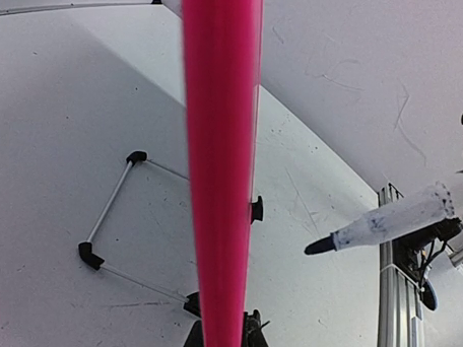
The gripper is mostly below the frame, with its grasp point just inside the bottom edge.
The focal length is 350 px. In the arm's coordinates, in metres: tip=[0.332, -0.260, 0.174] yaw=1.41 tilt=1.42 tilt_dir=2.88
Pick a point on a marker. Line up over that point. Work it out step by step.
Marker: pixel (389, 220)
Where the gripper would land: (229, 330)
Offset right in the image ≈ 0.004 m
Offset up in the image ≈ 0.002 m
Image right, in the arm's axes = (cos(yaw), sin(yaw)) = (cos(1.41), sin(1.41)) = (0.160, 0.987)
Image up, in the arm's axes = (-sin(yaw), cos(yaw)) = (-0.987, 0.160)
Move = offset right × image right + offset up × image up = 0.004 × (0.160, 0.987) + 0.002 × (-0.987, 0.160) = (-0.001, 0.004) m
Target = tip + move = (0.332, -0.260) + (-0.001, 0.004) = (0.331, -0.256) m
Distance to move = √((-0.001)² + 0.004²) = 0.004 m
Lined up to begin with (within 0.02 m)? 0.004 < 0.02, so yes
